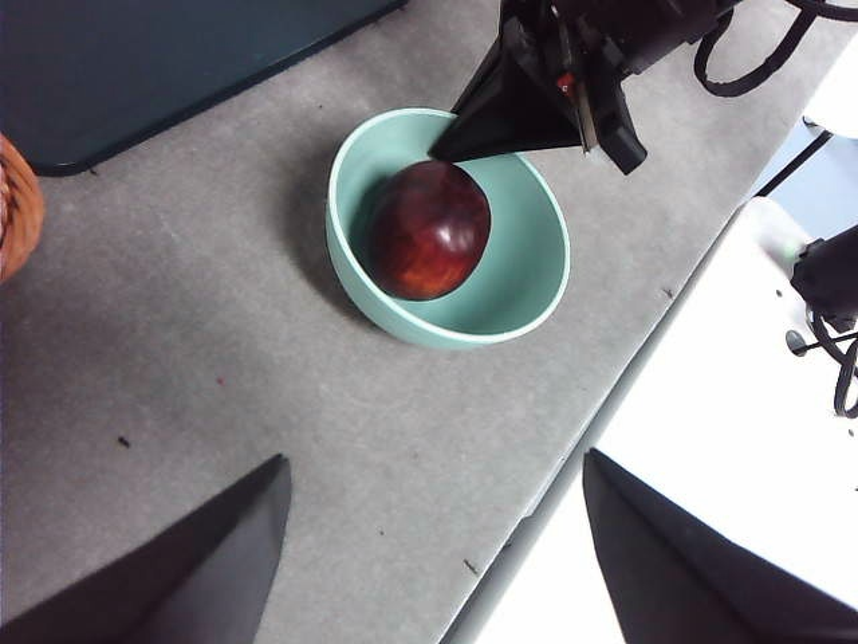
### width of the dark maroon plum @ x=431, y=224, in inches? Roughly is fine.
2 inches

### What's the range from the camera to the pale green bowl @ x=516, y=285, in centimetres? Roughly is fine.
31 centimetres

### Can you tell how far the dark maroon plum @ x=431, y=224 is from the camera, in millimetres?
265 millimetres

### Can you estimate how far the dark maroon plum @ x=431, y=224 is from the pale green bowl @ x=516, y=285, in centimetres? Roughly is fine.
6 centimetres

